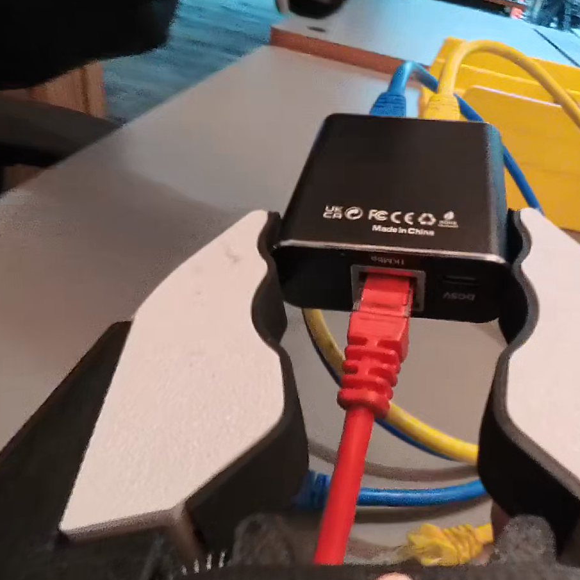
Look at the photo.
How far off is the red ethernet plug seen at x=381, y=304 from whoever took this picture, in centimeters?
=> Approx. 10.7 centimeters
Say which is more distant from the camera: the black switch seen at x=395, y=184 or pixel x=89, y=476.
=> The black switch seen at x=395, y=184
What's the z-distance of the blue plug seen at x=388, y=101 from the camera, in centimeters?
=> Approx. 15.9 centimeters
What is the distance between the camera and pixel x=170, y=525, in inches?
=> Approx. 2.7 inches
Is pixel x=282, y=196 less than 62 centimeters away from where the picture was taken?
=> Yes
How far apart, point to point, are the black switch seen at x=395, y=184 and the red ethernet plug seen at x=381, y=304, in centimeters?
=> Approx. 3.0 centimeters
